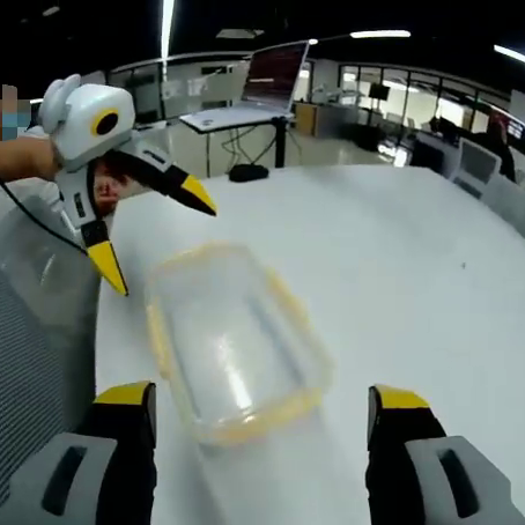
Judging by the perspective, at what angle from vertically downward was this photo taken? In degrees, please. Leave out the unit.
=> 49
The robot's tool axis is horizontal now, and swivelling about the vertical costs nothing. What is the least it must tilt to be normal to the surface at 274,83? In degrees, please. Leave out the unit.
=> 17
